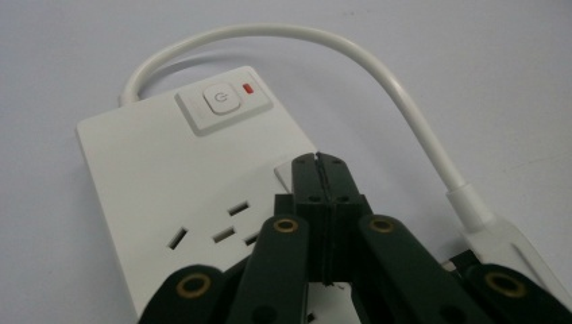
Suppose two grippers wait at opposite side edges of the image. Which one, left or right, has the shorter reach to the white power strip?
left
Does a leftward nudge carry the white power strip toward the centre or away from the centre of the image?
away from the centre
